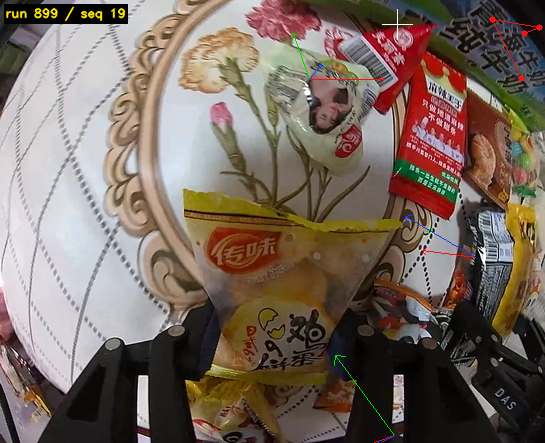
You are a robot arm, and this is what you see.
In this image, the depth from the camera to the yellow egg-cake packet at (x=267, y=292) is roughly 0.08 meters.
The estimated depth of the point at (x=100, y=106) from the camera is 0.07 meters.
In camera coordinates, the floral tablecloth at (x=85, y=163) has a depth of 0.08 meters.
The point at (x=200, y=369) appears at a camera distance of 0.06 meters.
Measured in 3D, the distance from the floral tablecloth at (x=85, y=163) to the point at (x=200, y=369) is 0.10 meters.
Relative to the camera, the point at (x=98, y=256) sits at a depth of 0.09 meters.
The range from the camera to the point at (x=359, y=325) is 0.08 meters.
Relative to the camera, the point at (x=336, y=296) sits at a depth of 0.08 meters.
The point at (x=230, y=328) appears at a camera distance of 0.09 meters.
